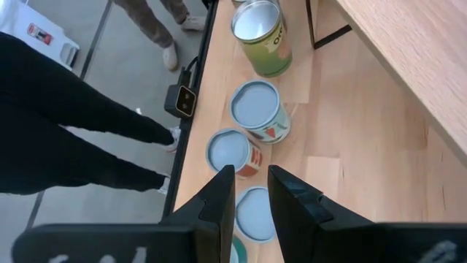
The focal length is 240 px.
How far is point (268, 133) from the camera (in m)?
0.306
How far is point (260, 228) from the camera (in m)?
0.271
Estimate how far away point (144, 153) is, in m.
1.464
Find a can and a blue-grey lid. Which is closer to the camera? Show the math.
Can: pixel (258, 113), depth ≈ 28.8 cm
Blue-grey lid: pixel (228, 149), depth ≈ 31.7 cm
Depths: 28.8 < 31.7
Closer: can
